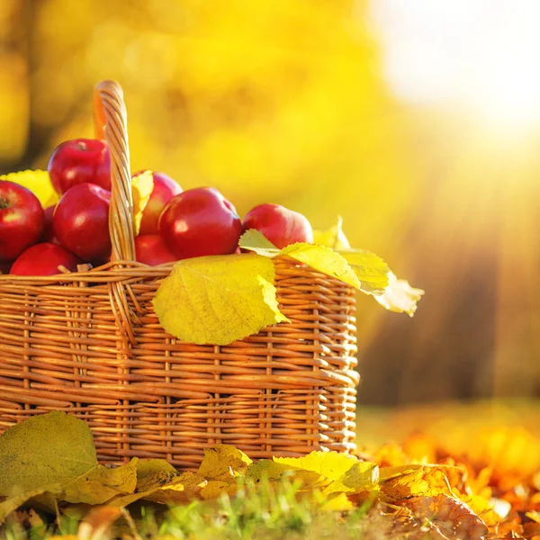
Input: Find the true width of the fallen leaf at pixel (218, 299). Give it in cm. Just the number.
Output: 7.5
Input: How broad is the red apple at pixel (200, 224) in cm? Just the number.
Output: 7.3
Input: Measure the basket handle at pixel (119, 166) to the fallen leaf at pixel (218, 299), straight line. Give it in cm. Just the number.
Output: 14.3
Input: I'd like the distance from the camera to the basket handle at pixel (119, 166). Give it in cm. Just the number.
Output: 89.7
